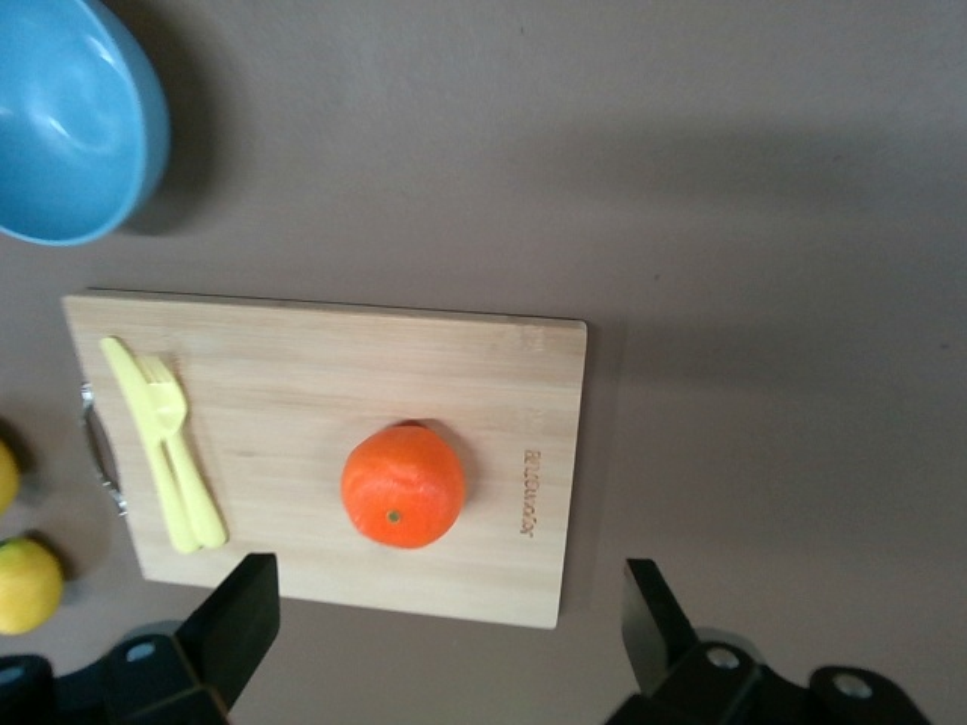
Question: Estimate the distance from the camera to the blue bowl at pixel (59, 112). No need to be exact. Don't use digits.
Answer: Three hundred twenty-one millimetres

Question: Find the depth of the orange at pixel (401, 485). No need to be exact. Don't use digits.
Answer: Three hundred thirty-two millimetres

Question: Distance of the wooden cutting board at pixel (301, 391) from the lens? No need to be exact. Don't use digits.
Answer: Three hundred seventy-seven millimetres

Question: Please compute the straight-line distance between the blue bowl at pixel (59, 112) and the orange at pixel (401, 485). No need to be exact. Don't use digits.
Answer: Two hundred eighty millimetres

